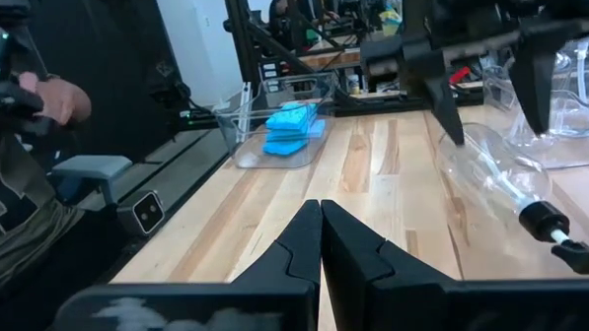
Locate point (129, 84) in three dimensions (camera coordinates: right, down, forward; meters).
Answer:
(-1.357, -0.670, 2.639)

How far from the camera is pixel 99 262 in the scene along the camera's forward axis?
477mm

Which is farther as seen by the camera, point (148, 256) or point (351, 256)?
point (148, 256)

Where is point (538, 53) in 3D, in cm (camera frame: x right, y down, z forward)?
(17.1, -7.8, 22.2)

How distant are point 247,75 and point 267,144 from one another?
27.7 centimetres

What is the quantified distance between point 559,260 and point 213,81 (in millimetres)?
3645

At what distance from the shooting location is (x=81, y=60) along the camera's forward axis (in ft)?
7.405

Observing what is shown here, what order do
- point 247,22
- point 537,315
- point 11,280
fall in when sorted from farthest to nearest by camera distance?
point 247,22
point 11,280
point 537,315

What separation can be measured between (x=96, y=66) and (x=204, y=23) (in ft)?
4.609

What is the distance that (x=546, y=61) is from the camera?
22.1 cm

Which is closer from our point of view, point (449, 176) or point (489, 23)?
point (489, 23)

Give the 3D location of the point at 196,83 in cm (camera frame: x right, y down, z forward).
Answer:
(-109.0, -92.0, 358.8)

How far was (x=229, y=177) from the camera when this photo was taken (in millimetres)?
535

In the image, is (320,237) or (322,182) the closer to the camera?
(320,237)

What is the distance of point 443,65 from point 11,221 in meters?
0.605

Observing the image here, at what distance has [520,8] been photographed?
232 mm

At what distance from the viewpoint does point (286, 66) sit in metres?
0.770

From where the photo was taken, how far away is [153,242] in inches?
15.95

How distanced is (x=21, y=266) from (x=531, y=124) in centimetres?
65.7

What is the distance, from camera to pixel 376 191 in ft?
1.377

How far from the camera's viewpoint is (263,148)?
0.534m

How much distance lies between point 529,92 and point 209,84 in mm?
3647

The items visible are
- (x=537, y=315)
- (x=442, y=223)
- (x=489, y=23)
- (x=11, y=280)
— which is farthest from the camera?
(x=11, y=280)
